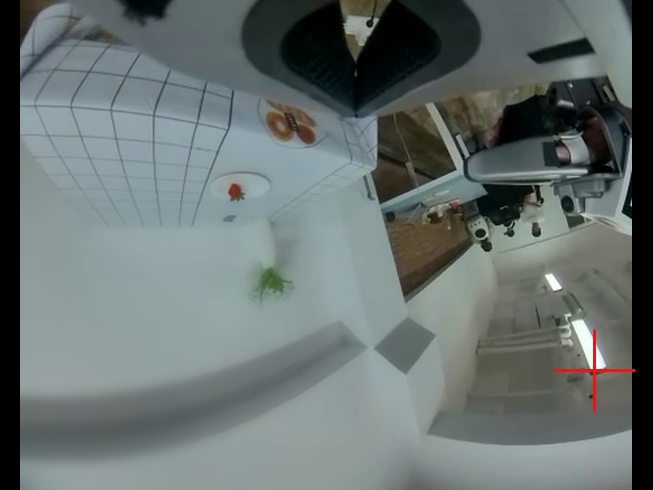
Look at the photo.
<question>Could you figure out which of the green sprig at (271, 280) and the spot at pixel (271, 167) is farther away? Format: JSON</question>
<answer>{"result": "green sprig at (271, 280)"}</answer>
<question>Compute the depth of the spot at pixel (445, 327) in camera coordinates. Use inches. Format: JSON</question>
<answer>{"result_in": 66.1}</answer>
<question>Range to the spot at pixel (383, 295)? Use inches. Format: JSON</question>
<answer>{"result_in": 42.8}</answer>
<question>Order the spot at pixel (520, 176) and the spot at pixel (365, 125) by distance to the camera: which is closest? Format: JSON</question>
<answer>{"result": "spot at pixel (520, 176)"}</answer>
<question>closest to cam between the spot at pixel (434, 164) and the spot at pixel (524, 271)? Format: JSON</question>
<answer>{"result": "spot at pixel (434, 164)"}</answer>
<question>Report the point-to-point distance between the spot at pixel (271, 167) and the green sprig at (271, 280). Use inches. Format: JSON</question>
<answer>{"result_in": 18.8}</answer>
